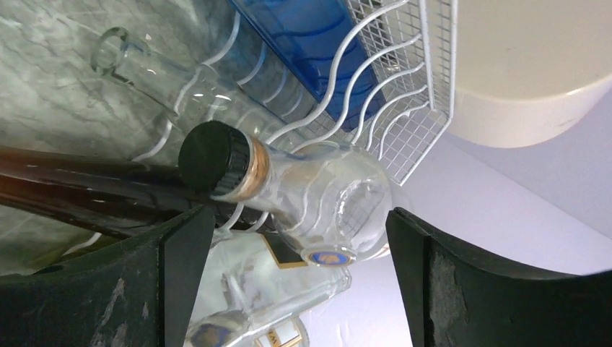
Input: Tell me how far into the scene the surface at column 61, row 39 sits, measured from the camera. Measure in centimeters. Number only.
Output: 18
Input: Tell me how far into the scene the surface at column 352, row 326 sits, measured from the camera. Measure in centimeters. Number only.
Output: 50
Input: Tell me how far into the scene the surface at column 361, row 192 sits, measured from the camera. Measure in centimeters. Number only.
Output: 20
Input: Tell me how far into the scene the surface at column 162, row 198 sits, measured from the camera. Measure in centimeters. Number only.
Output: 23
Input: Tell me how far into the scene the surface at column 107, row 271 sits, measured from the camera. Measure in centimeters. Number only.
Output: 7
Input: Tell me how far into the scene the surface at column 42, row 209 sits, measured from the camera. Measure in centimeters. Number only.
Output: 18
